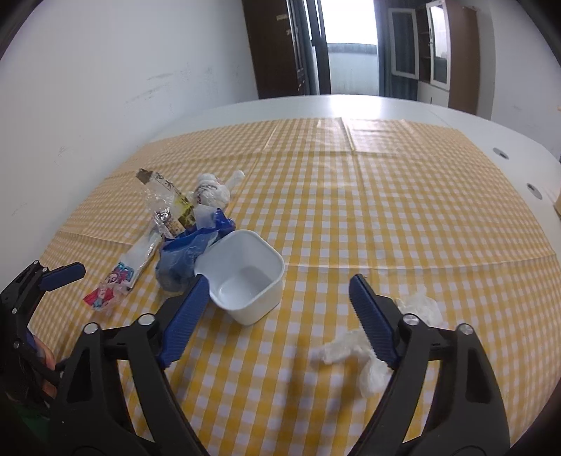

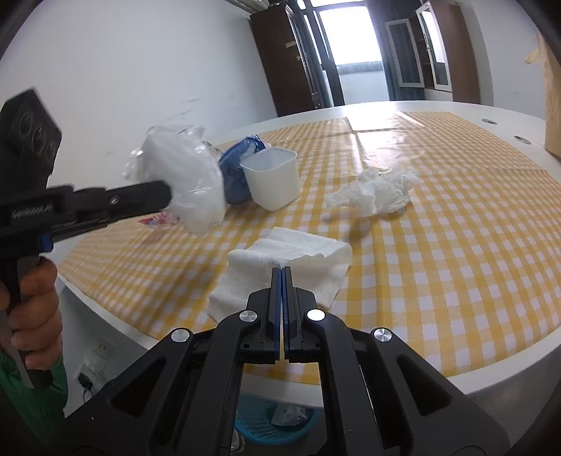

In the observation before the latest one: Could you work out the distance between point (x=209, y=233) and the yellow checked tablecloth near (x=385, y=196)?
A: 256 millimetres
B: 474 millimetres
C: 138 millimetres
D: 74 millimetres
A
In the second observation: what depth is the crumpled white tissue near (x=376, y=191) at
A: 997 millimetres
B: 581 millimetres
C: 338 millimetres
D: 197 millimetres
D
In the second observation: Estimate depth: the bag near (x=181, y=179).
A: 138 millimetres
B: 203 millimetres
A
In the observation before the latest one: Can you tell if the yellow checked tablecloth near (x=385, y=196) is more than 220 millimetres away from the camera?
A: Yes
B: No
A
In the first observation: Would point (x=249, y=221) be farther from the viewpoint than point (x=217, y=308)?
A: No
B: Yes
B
